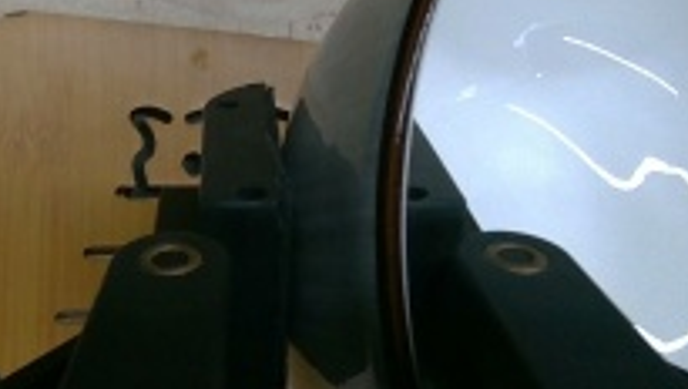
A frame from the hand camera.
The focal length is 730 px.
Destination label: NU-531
Input: Where along the depth axis is the spot at [548, 313], counting from the camera in millimetres?
Output: 72 mm
Input: Could you estimate how far the spot at [629, 182] is from the camera in millimetres?
Output: 179 mm
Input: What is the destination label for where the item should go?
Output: The destination label is NU-531.
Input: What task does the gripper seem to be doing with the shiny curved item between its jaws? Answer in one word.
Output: Grasping
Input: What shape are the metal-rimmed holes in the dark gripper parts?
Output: They are round.
Input: how far between the spot at [48, 159] and the bowl at [682, 108]
Give it in millimetres.
Output: 149 mm
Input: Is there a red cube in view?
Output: No, there is no red cube in view.
Input: Can you tell how far the spot at [495, 263] is from the camera in millimetres?
Output: 80 mm
